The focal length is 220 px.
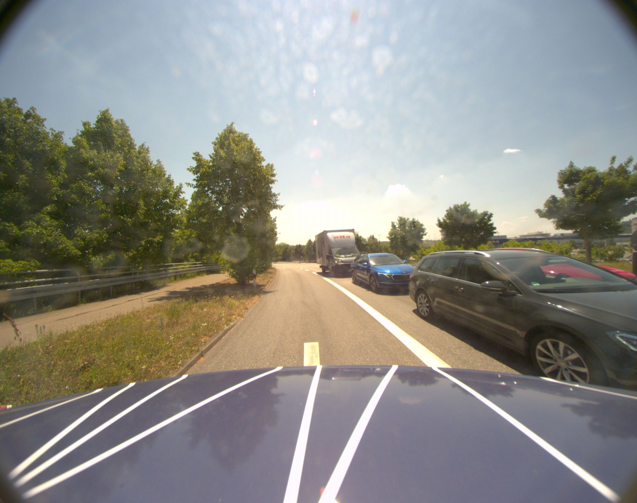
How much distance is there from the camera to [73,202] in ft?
27.6

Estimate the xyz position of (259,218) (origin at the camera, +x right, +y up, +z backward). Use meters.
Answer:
(-3.17, 1.89, -11.83)

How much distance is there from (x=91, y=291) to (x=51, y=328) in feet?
10.4

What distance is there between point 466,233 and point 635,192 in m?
15.0

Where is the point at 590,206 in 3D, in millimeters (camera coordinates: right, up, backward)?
(21782, 3814, -17990)

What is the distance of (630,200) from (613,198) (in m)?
2.24

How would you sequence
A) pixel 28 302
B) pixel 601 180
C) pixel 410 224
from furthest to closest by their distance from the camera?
pixel 410 224, pixel 601 180, pixel 28 302

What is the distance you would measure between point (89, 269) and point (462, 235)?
36975 mm

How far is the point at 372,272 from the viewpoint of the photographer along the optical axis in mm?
8643

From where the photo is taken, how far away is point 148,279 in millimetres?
11261

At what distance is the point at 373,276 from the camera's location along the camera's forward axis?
27.1 ft

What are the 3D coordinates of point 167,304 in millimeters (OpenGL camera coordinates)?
(-5349, -1761, -7851)

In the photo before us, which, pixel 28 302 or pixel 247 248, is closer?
pixel 28 302

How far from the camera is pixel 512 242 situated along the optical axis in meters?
40.5

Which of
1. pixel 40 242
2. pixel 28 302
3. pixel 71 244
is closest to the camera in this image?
pixel 28 302

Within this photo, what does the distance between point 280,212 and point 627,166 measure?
2588 centimetres

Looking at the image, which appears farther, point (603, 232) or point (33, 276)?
point (603, 232)

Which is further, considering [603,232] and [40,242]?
[603,232]

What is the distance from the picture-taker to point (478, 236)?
31252 mm

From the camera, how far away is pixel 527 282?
3.62 m

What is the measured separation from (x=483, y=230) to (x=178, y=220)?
3463cm

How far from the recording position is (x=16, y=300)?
19.1ft

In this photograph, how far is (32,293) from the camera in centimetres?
616
